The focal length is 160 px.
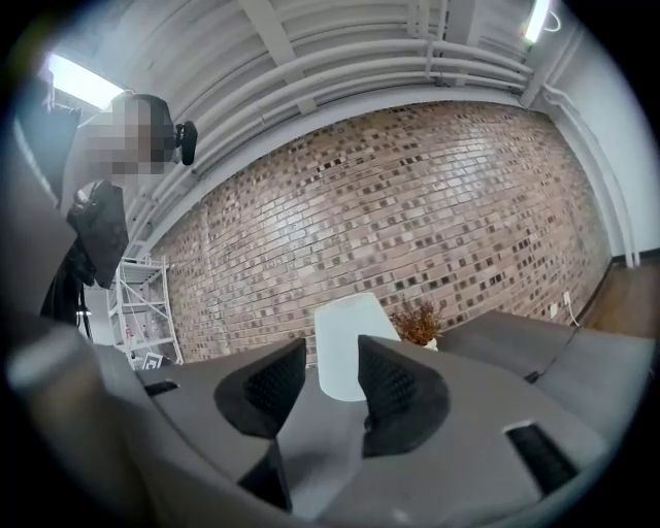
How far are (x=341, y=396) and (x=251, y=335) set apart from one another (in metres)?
1.03

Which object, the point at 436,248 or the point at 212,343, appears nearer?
the point at 436,248

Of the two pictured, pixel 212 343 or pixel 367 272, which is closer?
pixel 367 272

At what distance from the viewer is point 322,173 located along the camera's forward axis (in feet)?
3.29

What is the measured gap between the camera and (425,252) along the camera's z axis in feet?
2.63

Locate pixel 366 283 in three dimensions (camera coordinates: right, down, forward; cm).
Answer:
(20.5, 12.9, 86.7)

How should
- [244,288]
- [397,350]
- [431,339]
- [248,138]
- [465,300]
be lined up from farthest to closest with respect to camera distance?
1. [248,138]
2. [244,288]
3. [465,300]
4. [431,339]
5. [397,350]

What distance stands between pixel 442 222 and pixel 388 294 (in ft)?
1.77

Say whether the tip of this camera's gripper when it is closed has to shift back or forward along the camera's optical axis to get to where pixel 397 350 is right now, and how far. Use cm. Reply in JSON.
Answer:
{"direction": "back", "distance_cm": 3.3}

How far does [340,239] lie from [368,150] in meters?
0.68

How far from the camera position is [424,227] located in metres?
0.82

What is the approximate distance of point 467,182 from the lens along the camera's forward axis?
2.495 ft

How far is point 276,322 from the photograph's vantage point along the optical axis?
0.98m

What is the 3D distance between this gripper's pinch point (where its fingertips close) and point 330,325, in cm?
21.1

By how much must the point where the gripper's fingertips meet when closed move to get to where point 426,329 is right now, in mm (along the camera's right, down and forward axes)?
(343, 189, 362)

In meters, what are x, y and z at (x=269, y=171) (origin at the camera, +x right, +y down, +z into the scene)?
(-0.497, -0.725, 1.122)

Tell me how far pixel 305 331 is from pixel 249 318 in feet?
1.51

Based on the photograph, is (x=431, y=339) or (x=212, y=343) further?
(x=212, y=343)

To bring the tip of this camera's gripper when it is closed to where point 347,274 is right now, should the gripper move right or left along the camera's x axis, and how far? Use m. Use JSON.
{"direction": "right", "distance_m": 0.103}

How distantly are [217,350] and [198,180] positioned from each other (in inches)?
73.92

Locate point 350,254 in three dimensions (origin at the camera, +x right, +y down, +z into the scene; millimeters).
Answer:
(115, -37, 906)

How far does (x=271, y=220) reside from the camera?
41.78 inches

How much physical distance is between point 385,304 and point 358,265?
271mm

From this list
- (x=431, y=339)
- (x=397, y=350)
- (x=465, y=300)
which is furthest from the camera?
(x=465, y=300)

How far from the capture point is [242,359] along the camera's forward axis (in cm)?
6.4

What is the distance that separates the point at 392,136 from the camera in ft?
2.98

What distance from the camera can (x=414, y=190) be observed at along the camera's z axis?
2.778ft
